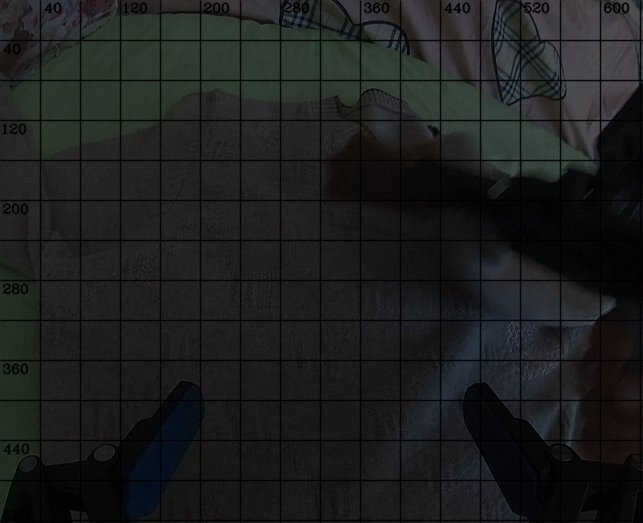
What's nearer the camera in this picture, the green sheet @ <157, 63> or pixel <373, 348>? pixel <373, 348>
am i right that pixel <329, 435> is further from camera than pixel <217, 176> nope
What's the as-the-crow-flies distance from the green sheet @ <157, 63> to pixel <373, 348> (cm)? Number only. 33.9
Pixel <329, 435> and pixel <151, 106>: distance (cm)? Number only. 28.3
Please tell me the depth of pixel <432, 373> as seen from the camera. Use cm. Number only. 17.0
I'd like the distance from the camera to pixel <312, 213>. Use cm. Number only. 21.3
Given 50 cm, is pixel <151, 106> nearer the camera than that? yep
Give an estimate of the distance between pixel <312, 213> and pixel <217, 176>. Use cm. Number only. 6.7
